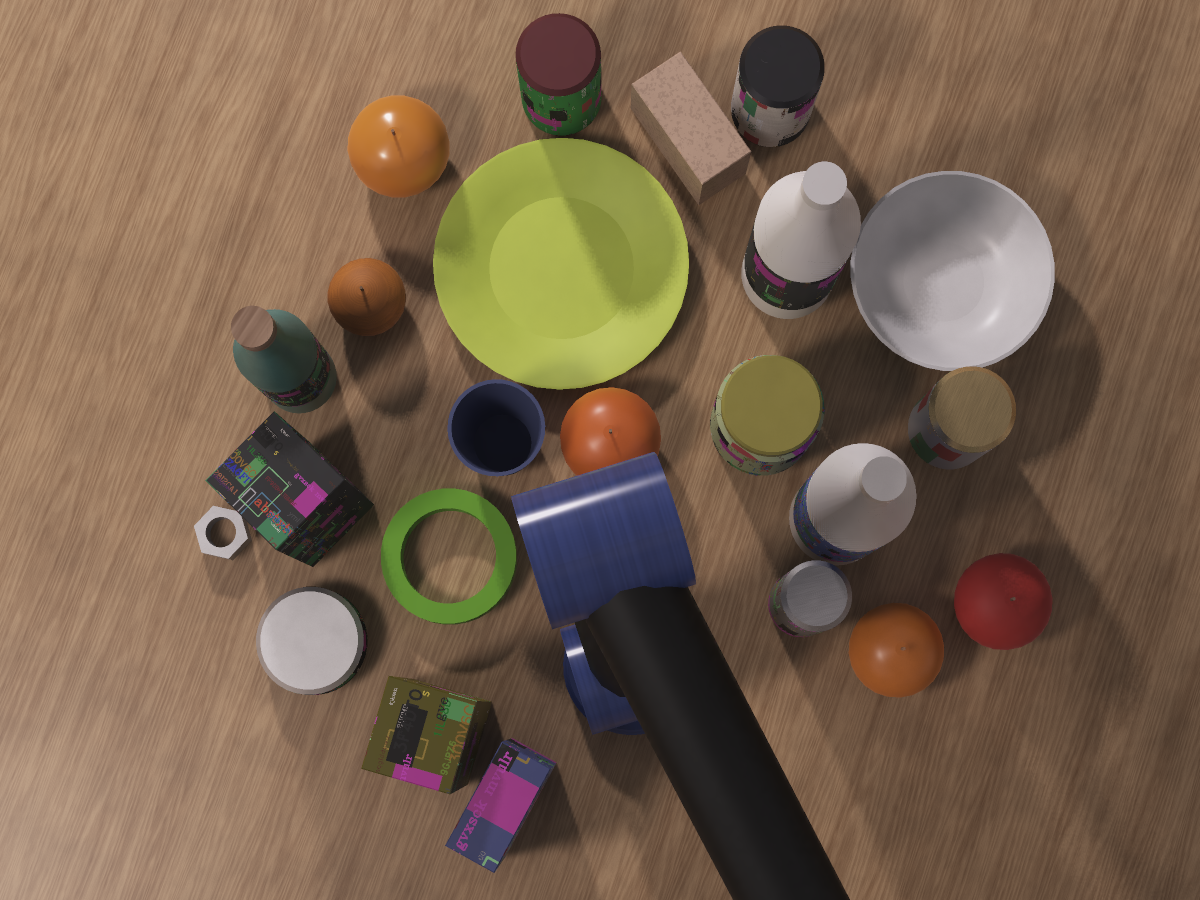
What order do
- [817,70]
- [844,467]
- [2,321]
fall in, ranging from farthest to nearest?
1. [2,321]
2. [817,70]
3. [844,467]

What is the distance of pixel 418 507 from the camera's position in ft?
5.518

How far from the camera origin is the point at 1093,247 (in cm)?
172.9

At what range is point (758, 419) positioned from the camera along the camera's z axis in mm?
1591

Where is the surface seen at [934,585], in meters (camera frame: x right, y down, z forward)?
(0.269, 0.109, 1.696)

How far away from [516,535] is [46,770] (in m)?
0.418

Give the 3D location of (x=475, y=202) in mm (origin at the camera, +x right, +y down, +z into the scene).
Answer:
(-101, -202, 1719)

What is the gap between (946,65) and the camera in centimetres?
174.8

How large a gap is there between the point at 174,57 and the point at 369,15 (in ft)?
0.543

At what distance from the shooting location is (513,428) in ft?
5.608

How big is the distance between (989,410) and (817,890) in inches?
18.52

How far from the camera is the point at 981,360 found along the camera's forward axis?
5.511 ft

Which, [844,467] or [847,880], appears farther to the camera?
[847,880]

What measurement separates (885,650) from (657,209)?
0.401 meters

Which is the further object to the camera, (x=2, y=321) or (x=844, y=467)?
(x=2, y=321)

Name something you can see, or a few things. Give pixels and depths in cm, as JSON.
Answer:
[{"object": "bowl", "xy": [952, 270], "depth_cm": 172.3}, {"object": "box", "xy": [426, 735], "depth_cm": 149.5}]

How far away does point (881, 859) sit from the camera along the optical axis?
167.1cm

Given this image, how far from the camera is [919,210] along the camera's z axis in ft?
5.629
